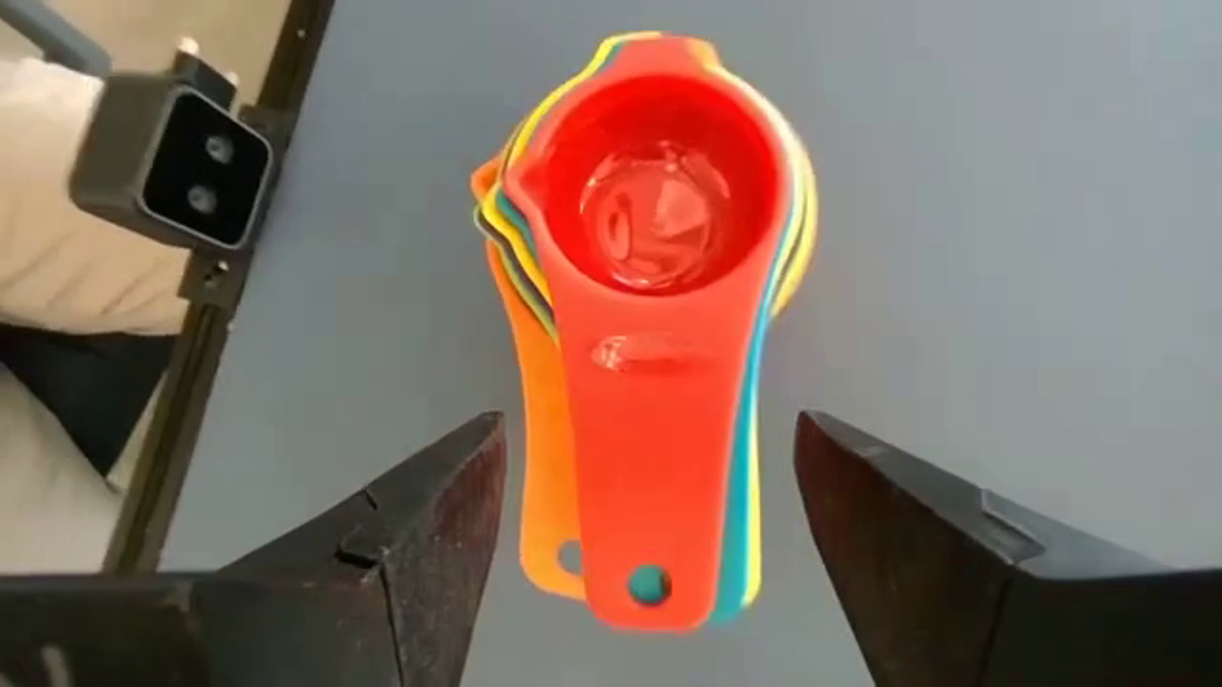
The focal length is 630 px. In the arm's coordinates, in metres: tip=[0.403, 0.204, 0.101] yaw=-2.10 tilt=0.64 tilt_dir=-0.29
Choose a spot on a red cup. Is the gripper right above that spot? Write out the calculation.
Red cup: pixel (653, 201)
Where the gripper would land: (679, 463)
Gap right in the image ≈ -0.005 m
Gap up in the image ≈ 0.069 m
Image right, in the arm's axes = (cos(yaw), sin(yaw)) = (cos(-2.10), sin(-2.10)) = (-0.505, -0.863)
Image up, in the arm's axes = (-sin(yaw), cos(yaw)) = (0.863, -0.505)
Move = gap right × image right + gap up × image up = -0.005 × (-0.505, -0.863) + 0.069 × (0.863, -0.505) = (0.062, -0.031) m
Target = tip + move = (0.403, 0.204) + (0.062, -0.031) = (0.465, 0.173) m
Distance to move = √(0.062² + (-0.031)²) = 0.069 m
Lined up (within 0.02 m)? 0.069 ≥ 0.02, so no
